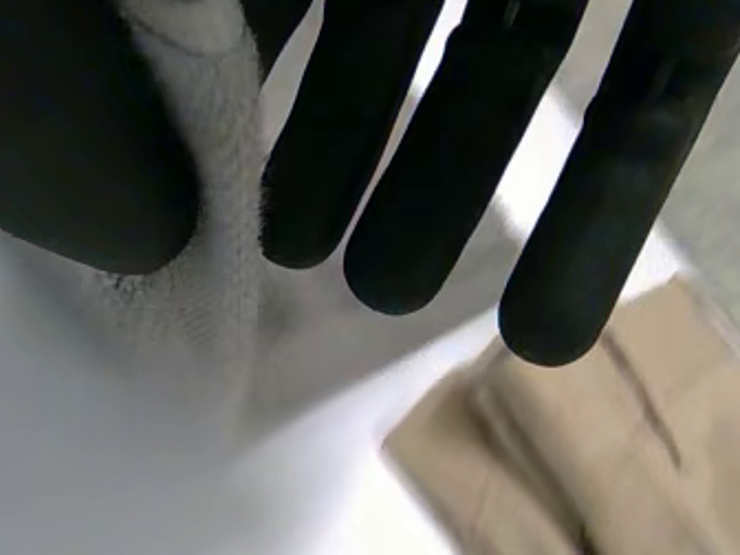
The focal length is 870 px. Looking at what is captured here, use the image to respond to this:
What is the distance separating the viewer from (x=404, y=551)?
0.249 metres

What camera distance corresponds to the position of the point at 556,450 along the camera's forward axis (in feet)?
0.783

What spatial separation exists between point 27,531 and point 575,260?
12.4cm

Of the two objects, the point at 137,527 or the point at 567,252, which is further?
the point at 137,527

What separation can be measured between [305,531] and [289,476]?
0.016m

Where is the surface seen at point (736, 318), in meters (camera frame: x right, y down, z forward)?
(0.257, 0.030, 0.636)

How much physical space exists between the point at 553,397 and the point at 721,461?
0.267ft

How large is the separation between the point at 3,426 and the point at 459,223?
11.3 centimetres

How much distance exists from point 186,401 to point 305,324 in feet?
0.208

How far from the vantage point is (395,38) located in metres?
0.132

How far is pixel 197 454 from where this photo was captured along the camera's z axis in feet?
0.707

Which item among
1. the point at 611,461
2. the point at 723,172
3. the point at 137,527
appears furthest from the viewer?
the point at 723,172

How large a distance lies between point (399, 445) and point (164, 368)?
0.269ft

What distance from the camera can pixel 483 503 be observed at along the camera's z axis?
25.4 cm

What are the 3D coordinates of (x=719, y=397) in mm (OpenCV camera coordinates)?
(128, 45, 331)

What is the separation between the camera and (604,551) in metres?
0.236

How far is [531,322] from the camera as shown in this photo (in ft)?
0.404

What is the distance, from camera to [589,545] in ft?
0.788

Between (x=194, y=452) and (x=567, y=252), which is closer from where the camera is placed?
(x=567, y=252)

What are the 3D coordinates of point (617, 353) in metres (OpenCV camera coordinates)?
(0.081, 0.025, 0.294)

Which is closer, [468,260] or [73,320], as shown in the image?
[73,320]

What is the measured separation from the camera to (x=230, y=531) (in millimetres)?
209

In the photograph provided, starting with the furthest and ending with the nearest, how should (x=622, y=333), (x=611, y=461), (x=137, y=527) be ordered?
1. (x=622, y=333)
2. (x=611, y=461)
3. (x=137, y=527)
